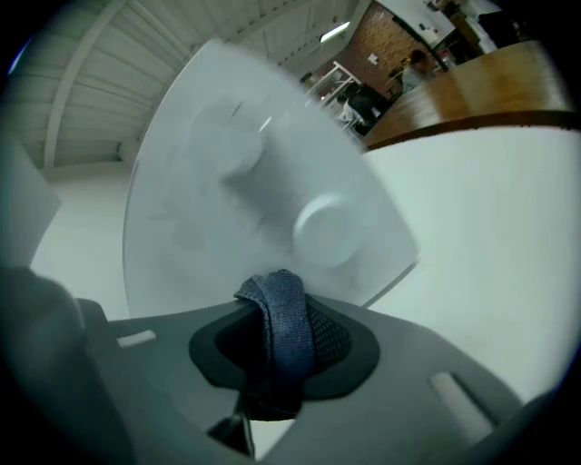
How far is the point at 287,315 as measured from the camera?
0.09 meters

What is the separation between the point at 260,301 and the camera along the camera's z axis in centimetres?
8.8

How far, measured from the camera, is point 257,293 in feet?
0.30

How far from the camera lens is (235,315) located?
0.07 metres

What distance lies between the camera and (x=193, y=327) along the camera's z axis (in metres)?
0.05

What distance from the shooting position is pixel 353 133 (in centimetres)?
200.4

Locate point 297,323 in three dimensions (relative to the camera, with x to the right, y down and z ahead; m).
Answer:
(0.005, 0.067, 0.087)

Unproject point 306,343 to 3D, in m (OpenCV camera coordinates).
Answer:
(0.011, 0.082, 0.083)

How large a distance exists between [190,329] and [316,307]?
8.0 cm

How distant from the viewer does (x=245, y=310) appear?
7.8 centimetres

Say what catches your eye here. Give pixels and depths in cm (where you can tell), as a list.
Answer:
- round knobs [329,227]
- cloth [282,331]: 8.3 cm

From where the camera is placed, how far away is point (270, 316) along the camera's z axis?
0.09m
